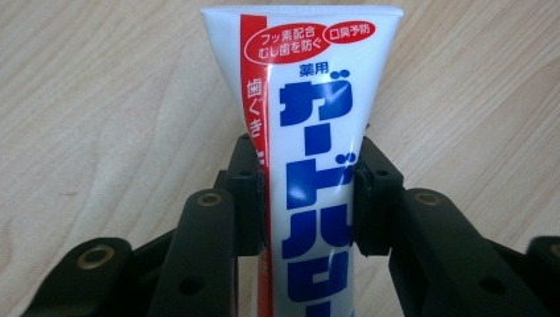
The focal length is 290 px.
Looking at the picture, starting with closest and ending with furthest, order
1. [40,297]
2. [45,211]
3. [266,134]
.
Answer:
[40,297], [266,134], [45,211]

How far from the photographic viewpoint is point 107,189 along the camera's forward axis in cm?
12.9

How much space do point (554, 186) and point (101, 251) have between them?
187 mm

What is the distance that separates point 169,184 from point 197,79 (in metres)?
0.050

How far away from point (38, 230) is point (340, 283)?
131 millimetres

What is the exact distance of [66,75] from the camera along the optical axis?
131 millimetres

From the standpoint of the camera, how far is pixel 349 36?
7.6 centimetres

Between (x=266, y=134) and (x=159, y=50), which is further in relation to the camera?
(x=159, y=50)

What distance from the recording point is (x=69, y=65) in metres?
0.132

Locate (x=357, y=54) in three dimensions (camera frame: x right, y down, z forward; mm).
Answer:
(21, -28, 78)

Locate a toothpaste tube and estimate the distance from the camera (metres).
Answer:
(311, 132), 0.082 metres

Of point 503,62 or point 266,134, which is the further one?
point 503,62

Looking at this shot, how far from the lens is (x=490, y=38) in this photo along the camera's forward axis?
0.463ft

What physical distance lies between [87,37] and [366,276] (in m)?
0.170

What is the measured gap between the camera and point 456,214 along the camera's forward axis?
69mm

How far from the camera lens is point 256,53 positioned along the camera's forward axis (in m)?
0.077

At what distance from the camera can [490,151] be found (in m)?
0.137

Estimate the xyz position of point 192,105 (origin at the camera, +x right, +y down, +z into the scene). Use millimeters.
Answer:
(-41, -25, 133)
